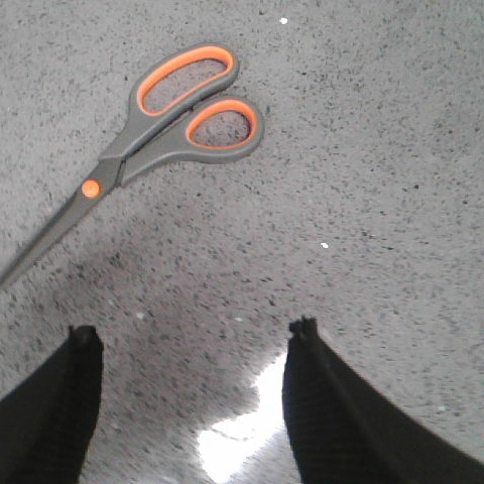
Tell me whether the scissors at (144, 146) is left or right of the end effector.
Easy: left.
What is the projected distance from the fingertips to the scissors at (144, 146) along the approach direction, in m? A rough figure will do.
0.20 m from the fingertips.
